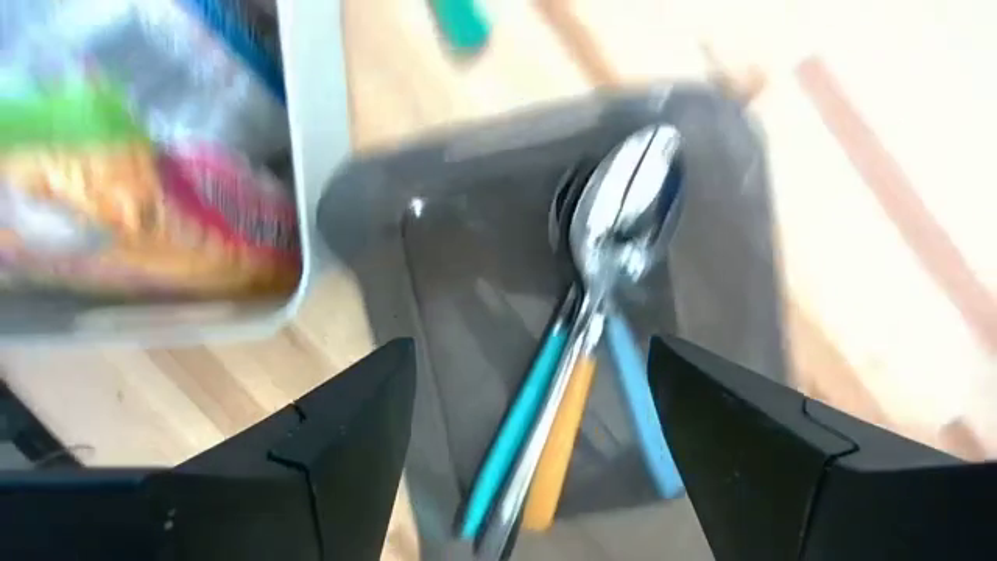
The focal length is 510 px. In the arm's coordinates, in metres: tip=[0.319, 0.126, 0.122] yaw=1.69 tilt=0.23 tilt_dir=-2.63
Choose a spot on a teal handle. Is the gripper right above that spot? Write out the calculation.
Teal handle: at (517, 423)
Where the gripper would land: (544, 274)
Offset right in the picture ≈ -0.011 m
Offset up in the picture ≈ -0.067 m
Picture right, in the arm's axes = (cos(yaw), sin(yaw)) = (cos(1.69), sin(1.69)) = (-0.119, 0.993)
Picture up, in the arm's axes = (-sin(yaw), cos(yaw)) = (-0.993, -0.119)
Move = offset right × picture right + offset up × picture up = -0.011 × (-0.119, 0.993) + (-0.067) × (-0.993, -0.119) = (0.068, -0.003) m
Target = tip + move = (0.319, 0.126) + (0.068, -0.003) = (0.387, 0.123) m
Distance to move = √(0.068² + (-0.003)²) = 0.068 m
Lined up (within 0.02 m)? 0.068 ≥ 0.02, so no
